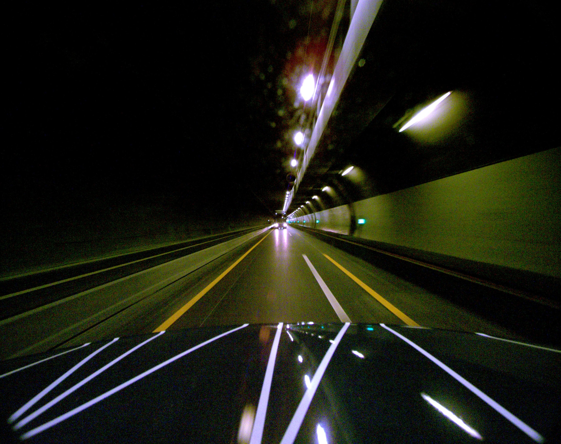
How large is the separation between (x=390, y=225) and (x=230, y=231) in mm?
28554

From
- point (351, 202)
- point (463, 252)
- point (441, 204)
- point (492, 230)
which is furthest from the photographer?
point (351, 202)

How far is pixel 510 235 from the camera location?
5578 millimetres

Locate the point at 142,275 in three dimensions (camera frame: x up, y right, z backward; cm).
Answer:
(-173, -469, -664)

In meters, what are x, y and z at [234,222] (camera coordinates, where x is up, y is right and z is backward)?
(0.45, -10.06, -41.90)

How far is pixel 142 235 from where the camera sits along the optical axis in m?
14.4

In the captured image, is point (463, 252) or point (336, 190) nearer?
point (463, 252)

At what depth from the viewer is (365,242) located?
13966mm

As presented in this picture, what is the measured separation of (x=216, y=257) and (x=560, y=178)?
10371mm

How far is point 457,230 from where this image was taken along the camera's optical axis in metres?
7.28

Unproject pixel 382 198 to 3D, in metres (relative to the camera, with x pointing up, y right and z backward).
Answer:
(1.56, 6.30, -12.25)

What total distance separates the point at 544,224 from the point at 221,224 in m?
32.6

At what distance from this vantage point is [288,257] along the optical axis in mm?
9092

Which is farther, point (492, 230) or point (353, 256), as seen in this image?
point (353, 256)

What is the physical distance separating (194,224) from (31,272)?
15978mm

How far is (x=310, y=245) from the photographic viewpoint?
43.4ft

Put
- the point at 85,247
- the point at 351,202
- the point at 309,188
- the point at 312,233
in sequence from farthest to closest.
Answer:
the point at 312,233, the point at 309,188, the point at 351,202, the point at 85,247

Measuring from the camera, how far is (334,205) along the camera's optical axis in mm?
23093

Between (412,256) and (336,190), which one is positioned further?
(336,190)

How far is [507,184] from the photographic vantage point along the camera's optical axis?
551 centimetres

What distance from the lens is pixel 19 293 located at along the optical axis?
5.20 meters

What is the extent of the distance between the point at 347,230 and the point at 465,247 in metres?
12.6

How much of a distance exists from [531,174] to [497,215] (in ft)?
4.55
